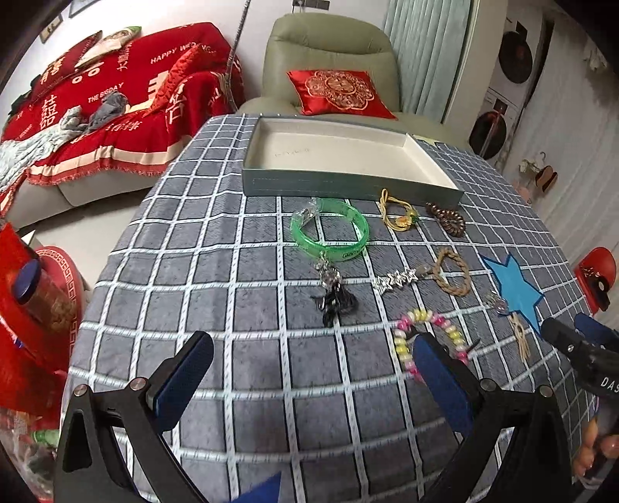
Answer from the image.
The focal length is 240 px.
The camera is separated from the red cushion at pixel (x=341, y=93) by 0.816 meters.
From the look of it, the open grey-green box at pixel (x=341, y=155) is 0.341 meters from the camera.
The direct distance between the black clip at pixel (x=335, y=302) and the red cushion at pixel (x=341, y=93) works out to 0.992 meters.
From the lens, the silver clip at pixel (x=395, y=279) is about 0.199 meters away.
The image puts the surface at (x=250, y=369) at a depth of 0.144 meters.
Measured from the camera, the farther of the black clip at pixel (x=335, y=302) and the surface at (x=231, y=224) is the surface at (x=231, y=224).
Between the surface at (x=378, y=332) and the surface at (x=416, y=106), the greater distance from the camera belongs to the surface at (x=416, y=106).
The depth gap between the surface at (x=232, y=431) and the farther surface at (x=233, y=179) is 0.162 meters.
